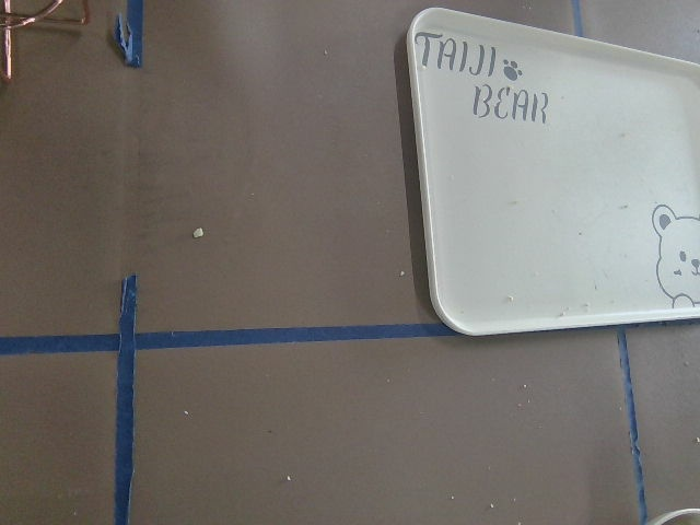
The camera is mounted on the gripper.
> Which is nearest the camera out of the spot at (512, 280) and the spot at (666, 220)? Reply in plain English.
Between the spot at (512, 280) and the spot at (666, 220), the one more in the foreground is the spot at (512, 280).
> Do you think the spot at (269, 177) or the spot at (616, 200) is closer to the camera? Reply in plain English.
In the comparison between the spot at (269, 177) and the spot at (616, 200), the closer to the camera is the spot at (269, 177).
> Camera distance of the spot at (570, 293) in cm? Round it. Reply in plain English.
The camera sees the spot at (570, 293) at a depth of 43 cm.
